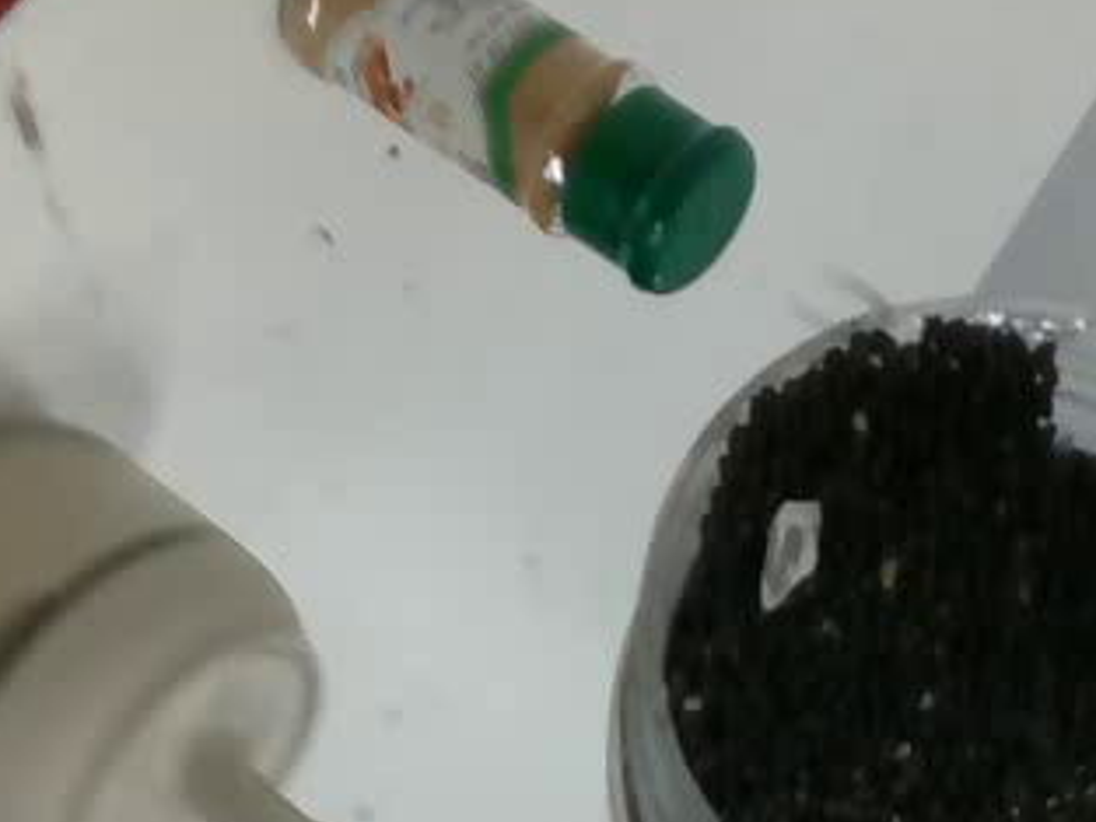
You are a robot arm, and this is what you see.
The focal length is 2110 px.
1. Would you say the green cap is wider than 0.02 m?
Yes.
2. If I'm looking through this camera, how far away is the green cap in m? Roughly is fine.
0.41 m.
